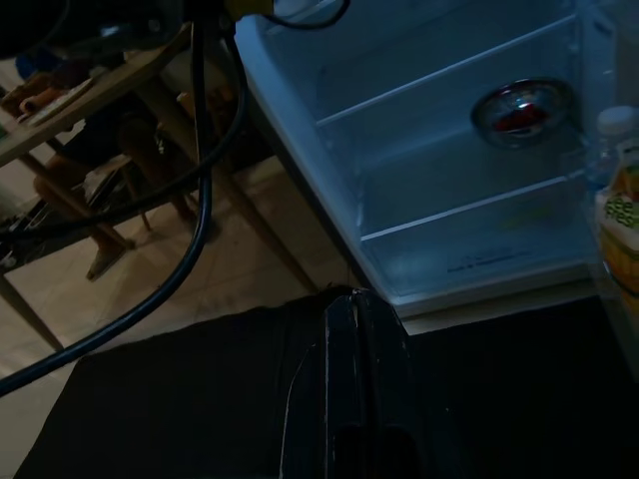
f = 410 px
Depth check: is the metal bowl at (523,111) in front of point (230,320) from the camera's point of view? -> Yes
